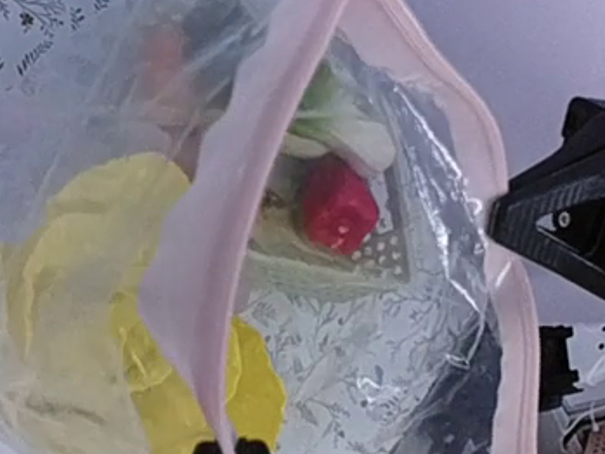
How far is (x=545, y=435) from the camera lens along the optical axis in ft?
2.578

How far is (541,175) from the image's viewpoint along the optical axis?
0.634 feet

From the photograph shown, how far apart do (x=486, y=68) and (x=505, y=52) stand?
1.30 inches

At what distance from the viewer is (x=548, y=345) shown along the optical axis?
0.577 m

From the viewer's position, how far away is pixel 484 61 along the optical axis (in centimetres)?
70.3

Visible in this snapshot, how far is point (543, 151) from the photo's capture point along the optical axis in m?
0.710

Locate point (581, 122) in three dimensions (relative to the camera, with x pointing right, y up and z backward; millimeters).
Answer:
(121, 42, -234)

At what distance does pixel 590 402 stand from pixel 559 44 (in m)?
0.544

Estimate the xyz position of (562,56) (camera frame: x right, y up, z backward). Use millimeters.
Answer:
(319, 196, -650)

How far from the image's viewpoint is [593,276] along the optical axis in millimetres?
202

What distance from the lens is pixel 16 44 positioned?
0.421m

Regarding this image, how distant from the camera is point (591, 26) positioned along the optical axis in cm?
61.5

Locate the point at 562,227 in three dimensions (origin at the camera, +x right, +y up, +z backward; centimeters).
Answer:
(9.9, -0.2, -21.2)

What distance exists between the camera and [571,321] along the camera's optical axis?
82.7 cm
